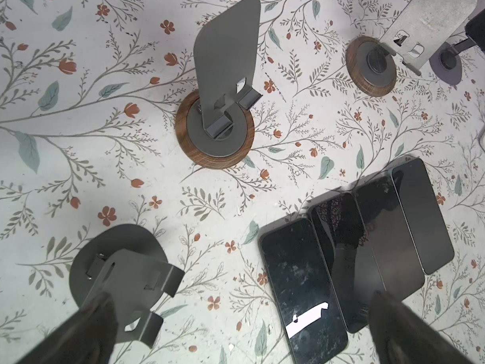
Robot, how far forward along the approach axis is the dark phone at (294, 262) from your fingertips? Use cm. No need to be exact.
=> 16 centimetres
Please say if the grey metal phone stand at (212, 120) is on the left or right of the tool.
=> Left
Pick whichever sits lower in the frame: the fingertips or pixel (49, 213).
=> The fingertips
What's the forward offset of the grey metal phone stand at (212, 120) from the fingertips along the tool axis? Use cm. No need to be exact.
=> 17 centimetres
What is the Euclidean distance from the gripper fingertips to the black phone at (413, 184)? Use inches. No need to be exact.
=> 15 inches
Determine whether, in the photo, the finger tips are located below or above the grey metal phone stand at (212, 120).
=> Below
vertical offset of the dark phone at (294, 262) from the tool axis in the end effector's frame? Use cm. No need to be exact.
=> Down by 15 centimetres
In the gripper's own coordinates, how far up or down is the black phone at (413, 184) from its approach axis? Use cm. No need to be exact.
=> Down by 12 centimetres
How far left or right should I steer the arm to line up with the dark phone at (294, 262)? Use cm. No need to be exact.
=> Right by 6 centimetres
